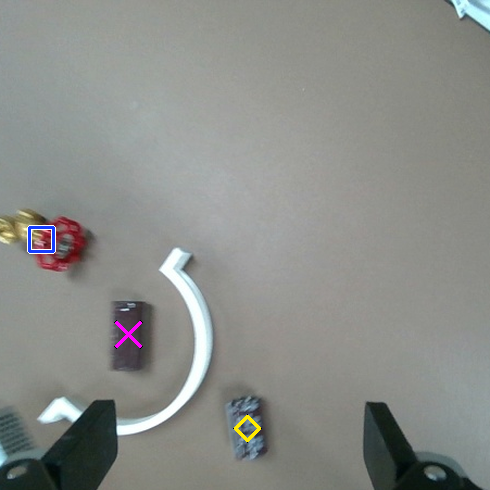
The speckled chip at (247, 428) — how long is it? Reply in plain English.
2.0 inches.

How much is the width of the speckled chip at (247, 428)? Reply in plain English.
Approximately 1.2 inches.

